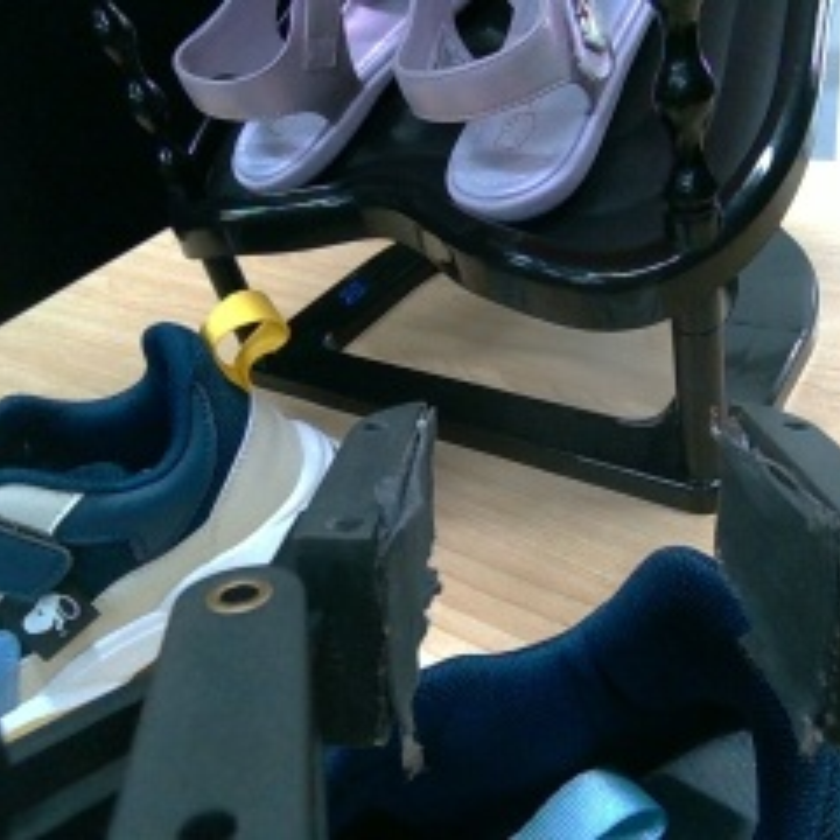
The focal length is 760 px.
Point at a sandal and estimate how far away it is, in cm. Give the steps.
Pixel: (295, 82)
Endpoints: (190, 96), (376, 96)
Size in the image = 376 - 190 = 186 px
Real size ~ 7.2 cm
Depth = focal length * real size / size in the image = 760 * 7.2 / 186 = 29.4 cm
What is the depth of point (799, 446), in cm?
9.0
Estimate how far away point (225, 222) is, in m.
0.309
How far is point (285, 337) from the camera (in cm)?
26.3
